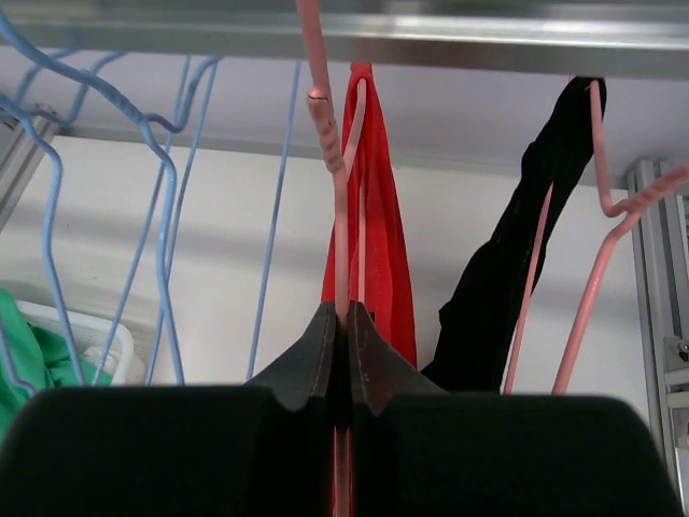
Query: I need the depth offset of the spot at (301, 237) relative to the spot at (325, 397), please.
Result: 57 cm
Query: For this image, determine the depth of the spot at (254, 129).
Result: 70 cm
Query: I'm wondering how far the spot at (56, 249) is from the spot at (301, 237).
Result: 41 cm
